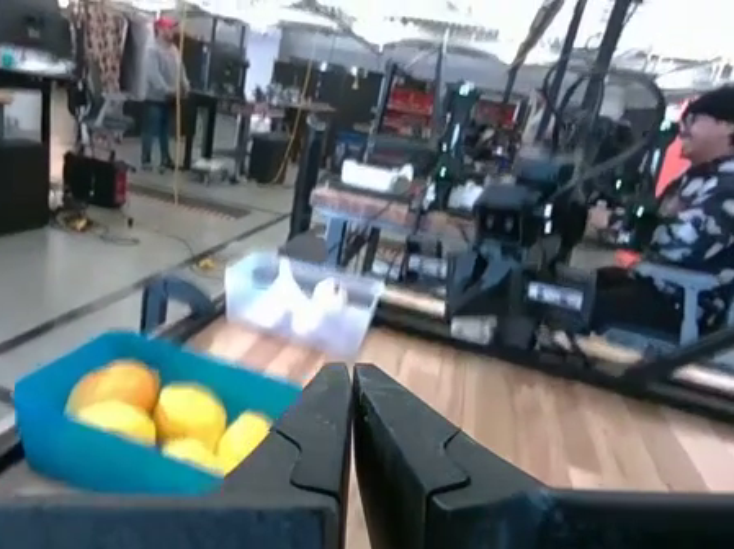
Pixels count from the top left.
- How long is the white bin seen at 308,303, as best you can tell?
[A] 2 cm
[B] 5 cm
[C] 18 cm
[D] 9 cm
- [C] 18 cm
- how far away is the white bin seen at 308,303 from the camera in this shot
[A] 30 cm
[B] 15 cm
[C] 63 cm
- [C] 63 cm
